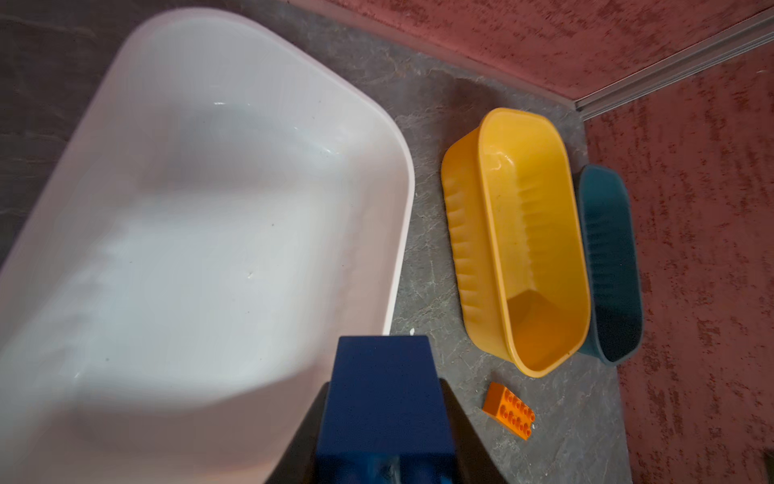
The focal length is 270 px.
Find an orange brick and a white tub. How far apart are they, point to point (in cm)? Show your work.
Orange brick: pixel (506, 409), depth ≈ 29.6 cm
White tub: pixel (208, 247), depth ≈ 18.0 cm
Gap across the image ≈ 30.1 cm
Depth gap = 29.6 - 18.0 = 11.6 cm
Total distance = √(gap across the image² + depth gap²) = √(30.1² + 11.6²) = 32.3 cm
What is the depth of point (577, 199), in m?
0.335
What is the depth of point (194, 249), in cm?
17.6
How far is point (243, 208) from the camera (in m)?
0.193
